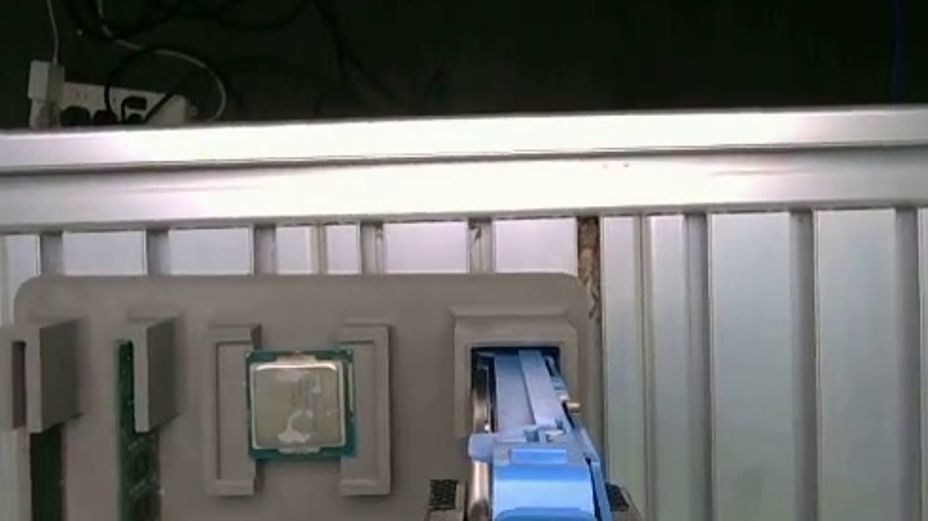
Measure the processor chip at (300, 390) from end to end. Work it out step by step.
Actual size ≈ 3.6 cm
Opposite edges: (300, 353), (300, 455)
Size in the image = 455 − 353 = 102 px
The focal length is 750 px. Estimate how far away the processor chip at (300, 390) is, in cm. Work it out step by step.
Depth = focal length × actual size / size in the image = 750 × 3.6 / 102 = 26.5 cm
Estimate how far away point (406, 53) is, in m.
1.101
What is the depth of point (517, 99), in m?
1.105
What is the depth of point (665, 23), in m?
1.109
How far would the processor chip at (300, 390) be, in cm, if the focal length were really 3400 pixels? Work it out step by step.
Depth = focal length × actual size / size in the image = 3400 × 3.6 / 102 = 120.0 cm
